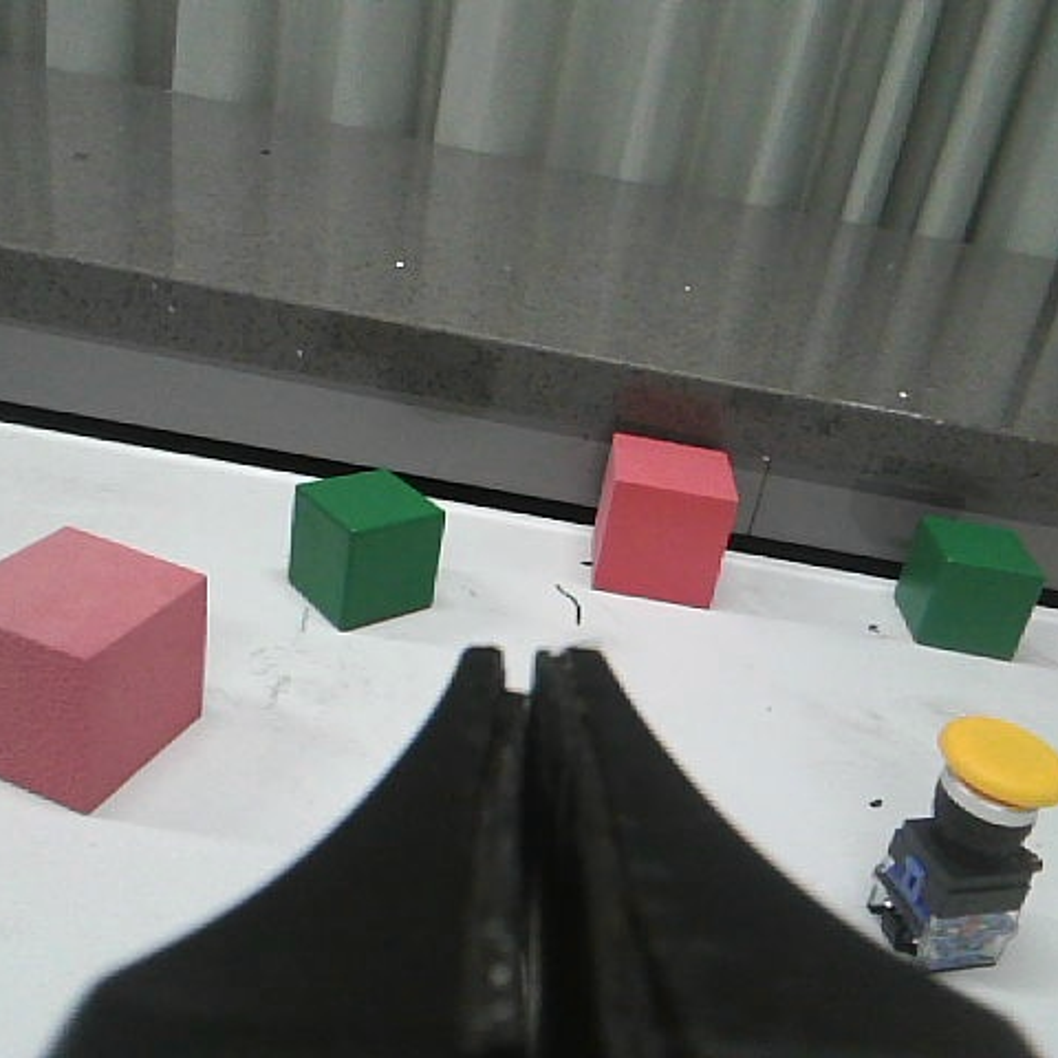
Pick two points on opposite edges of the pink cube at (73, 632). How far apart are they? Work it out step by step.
Physical size ~ 8.3 cm
Endpoints: (18, 783), (107, 541)
Apparent size = sqrt((107 - 18)**2 + (783 - 541)**2) = 258 px
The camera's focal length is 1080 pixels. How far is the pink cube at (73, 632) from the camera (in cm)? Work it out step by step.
Distance from the camera = focal length * physical size / apparent size = 1080 * 8.3 / 258 = 34.7 cm
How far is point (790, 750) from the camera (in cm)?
43.8
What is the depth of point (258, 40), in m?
1.115
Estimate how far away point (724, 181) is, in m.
1.154
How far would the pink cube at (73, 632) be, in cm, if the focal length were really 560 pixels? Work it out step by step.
Distance from the camera = focal length * physical size / apparent size = 560 * 8.3 / 258 = 18.0 cm
